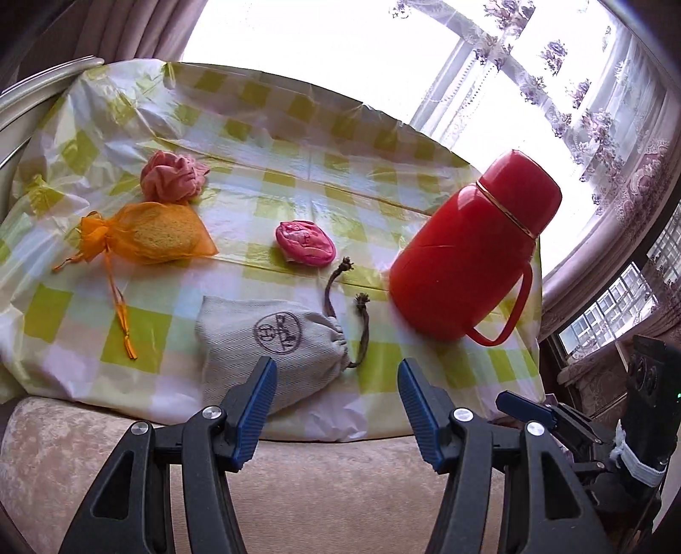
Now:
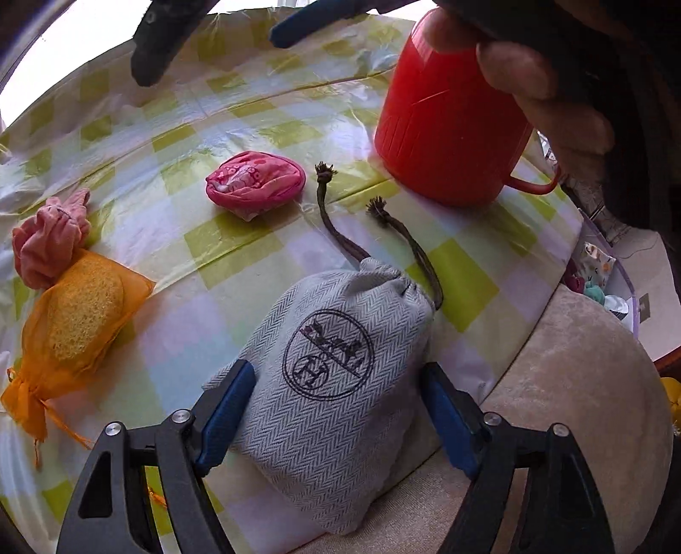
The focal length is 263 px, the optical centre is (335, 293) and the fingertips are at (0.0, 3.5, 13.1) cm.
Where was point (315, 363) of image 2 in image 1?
[270, 331]
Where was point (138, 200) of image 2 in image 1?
[235, 202]
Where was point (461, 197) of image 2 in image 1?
[423, 324]
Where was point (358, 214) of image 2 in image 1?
[348, 298]
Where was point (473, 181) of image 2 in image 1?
[437, 317]
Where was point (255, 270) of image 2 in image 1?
[272, 286]
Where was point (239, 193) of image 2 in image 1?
[291, 242]
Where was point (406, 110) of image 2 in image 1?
[424, 247]
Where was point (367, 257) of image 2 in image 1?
[333, 317]
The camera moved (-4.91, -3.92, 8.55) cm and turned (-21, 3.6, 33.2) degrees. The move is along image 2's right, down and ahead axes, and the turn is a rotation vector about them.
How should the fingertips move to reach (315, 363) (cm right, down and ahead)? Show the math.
Match in image 1: (270, 331)
Lens distortion: small
Corrected for the turn = (270, 331) rotated by (21, -3.6, -33.2) degrees = (258, 273)
Parallax in y = 273 - 363 = -90 px
Pixels from centre = 273 - 293 = -20 px
Depth = (focal length * move down - pixels from centre * move ahead) / parallax = (263 * (-3.92) - (-20) * 8.55) / (-90) = (-1030.96 - (-171)) / (-90) = -859.96 / (-90) = 9.6 cm
Right of the camera = (x - centre x) * depth / focal length = (315 - 335) * 9.6 / 263 = -0.7 cm
Down from the camera = (y - centre y) * depth / focal length = (363 - 293) * 9.6 / 263 = 2.6 cm
From the fingertips = (right, down, depth) - fingertips = (-0.7, 2.6, 9.6) - (0.0, 3.5, 13.1) = (-0.7, -0.9, -3.5) cm
Between the fingers? maybe
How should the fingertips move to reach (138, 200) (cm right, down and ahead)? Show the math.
Match in image 1: (235, 202)
Lens distortion: too large to triangulate
Depth by eye: about 18.0 cm
Right of the camera: about -18.2 cm
Down from the camera: about -8.6 cm
From the fingertips = (right, down, depth) - fingertips = (-18.2, -8.6, 18.0) - (0.0, 3.5, 13.1) = (-18.2, -12.1, 4.9) cm
Between the fingers? no
